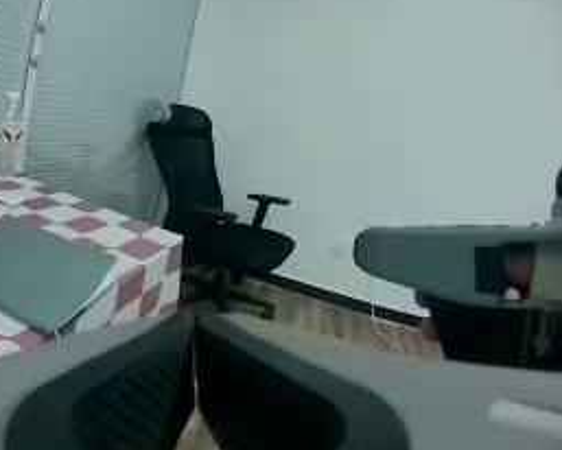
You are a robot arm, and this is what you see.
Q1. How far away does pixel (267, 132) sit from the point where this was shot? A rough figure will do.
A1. approximately 194 cm

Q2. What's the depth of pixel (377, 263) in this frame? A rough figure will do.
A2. approximately 17 cm

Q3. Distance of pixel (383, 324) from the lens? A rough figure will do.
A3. approximately 218 cm

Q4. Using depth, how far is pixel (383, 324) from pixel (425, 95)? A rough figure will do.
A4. approximately 142 cm

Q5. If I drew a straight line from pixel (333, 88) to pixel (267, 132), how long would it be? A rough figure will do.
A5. approximately 47 cm

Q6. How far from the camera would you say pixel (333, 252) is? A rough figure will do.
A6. approximately 213 cm

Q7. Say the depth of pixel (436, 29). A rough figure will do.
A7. approximately 176 cm

